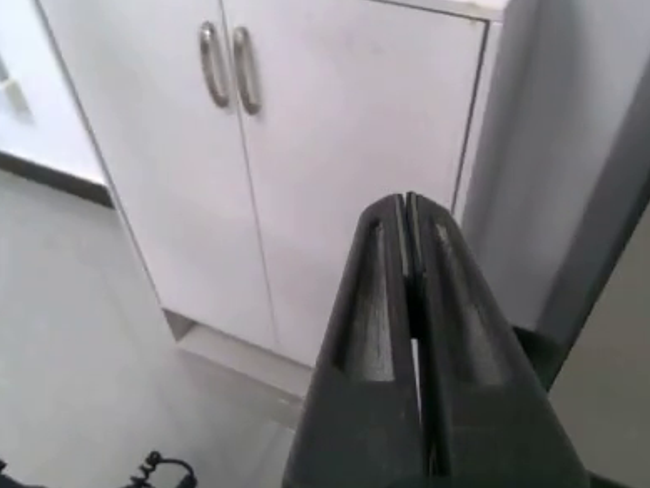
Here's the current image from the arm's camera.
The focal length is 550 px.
Prompt: In this picture, how far from the camera is the cabinet at (x=336, y=77)? Round it. Not visible? Then just say "skip".
Response: approx. 0.58 m

Prompt: distance camera pixel (x=299, y=184)
Round it.
Response: approx. 0.72 m

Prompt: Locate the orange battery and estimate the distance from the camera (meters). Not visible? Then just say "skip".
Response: skip

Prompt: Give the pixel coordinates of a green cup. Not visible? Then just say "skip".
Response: skip

Prompt: Does the gap between the lens and pixel (x=20, y=117) exceed 3 m? Yes or no?
Response: no

